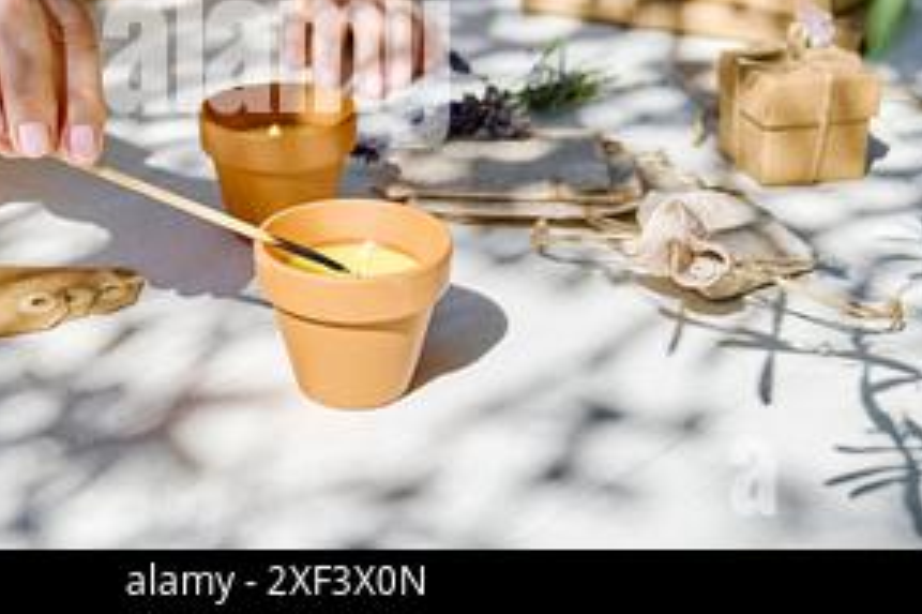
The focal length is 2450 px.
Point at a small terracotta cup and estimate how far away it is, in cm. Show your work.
Pixel: (351, 310)
Opposite edges: (345, 406), (367, 200)
Size in pixels = √((367 − 345)² + (406 − 200)²) = 207 px
Actual size ≈ 7.3 cm
Distance from the camera = focal length × actual size / size in pixels = 2450 × 7.3 / 207 = 86.4 cm
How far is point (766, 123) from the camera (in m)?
1.04
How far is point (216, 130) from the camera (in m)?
1.00
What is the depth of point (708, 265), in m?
0.96
